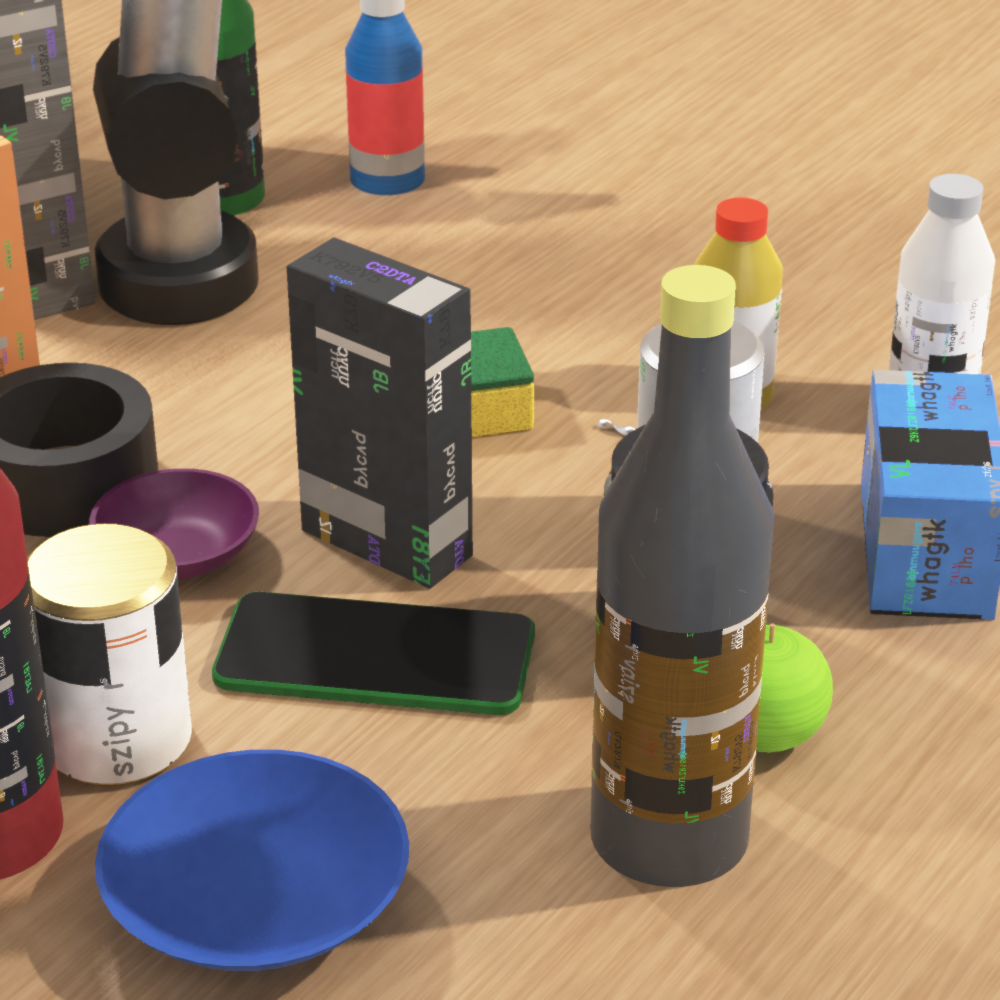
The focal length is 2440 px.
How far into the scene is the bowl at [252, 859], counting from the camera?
1.15 metres
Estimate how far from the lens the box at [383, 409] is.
1.28 metres
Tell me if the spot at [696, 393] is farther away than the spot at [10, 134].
no
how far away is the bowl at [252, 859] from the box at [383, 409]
0.26 metres
